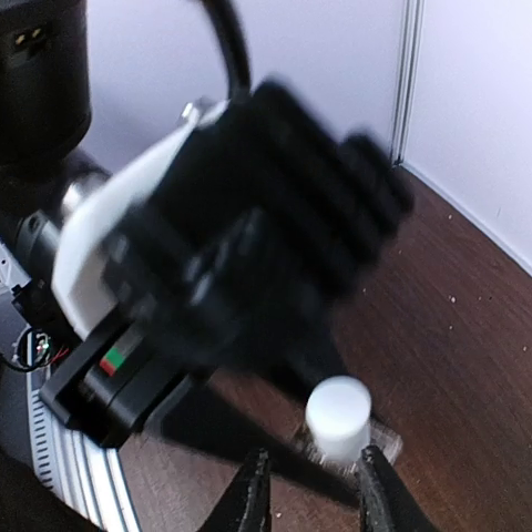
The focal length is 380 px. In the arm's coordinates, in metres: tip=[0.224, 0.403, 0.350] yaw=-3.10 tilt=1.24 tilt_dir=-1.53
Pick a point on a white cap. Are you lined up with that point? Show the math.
White cap: at (339, 403)
Going straight down, the gripper lands at: (314, 480)
Error right in the picture ≈ 0.008 m
Error up in the picture ≈ 0.013 m
Picture right, in the arm's axes = (cos(yaw), sin(yaw)) = (cos(-3.10), sin(-3.10)) = (-0.999, -0.042)
Picture up, in the arm's axes = (-sin(yaw), cos(yaw)) = (0.042, -0.999)
Move = error right * picture right + error up * picture up = 0.008 * (-0.999, -0.042) + 0.013 * (0.042, -0.999) = (-0.007, -0.013) m
New position = tip + move = (0.224, 0.403) + (-0.007, -0.013) = (0.217, 0.390) m
Distance to move = sqrt((-0.007)^2 + (-0.013)^2) = 0.015 m
Lined up (within 0.02 m)? 0.015 < 0.02, so yes
